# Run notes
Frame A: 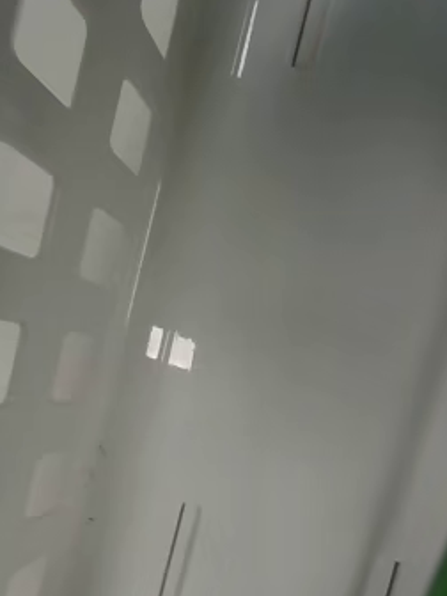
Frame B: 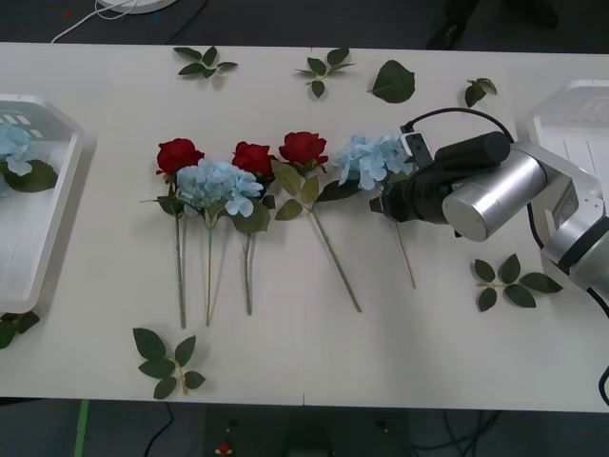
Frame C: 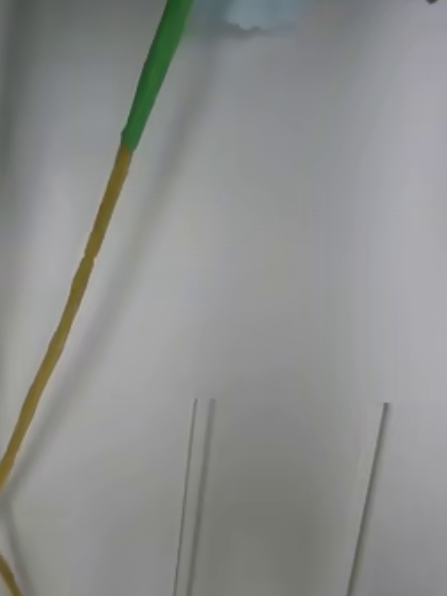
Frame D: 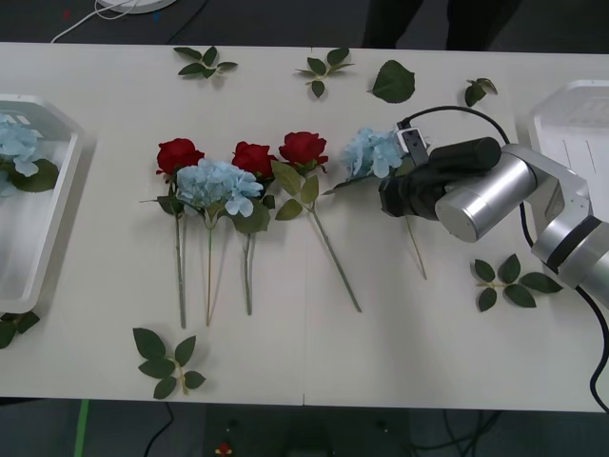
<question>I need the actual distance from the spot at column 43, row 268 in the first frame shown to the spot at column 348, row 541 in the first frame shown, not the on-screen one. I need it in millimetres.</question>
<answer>93</answer>
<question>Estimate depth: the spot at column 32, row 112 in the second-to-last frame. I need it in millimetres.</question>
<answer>164</answer>
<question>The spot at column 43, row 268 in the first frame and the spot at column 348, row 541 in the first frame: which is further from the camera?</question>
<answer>spot at column 348, row 541 in the first frame</answer>
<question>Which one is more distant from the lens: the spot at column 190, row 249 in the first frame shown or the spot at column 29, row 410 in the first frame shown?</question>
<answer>spot at column 190, row 249 in the first frame shown</answer>
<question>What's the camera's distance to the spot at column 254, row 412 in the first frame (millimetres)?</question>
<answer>162</answer>
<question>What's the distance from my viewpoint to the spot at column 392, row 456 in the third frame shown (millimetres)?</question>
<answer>191</answer>
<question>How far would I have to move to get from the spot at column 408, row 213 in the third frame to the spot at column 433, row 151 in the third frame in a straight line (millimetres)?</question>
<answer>16</answer>
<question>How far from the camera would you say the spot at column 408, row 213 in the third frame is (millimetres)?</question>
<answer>183</answer>
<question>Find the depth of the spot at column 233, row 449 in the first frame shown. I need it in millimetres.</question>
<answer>161</answer>
